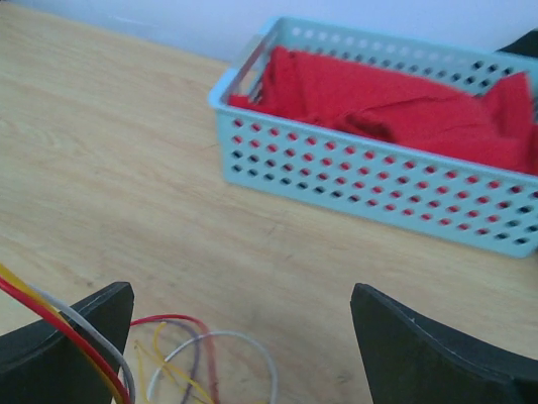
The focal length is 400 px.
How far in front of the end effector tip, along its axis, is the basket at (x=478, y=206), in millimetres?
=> 131 mm
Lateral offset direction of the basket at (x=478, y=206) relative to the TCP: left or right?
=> Right
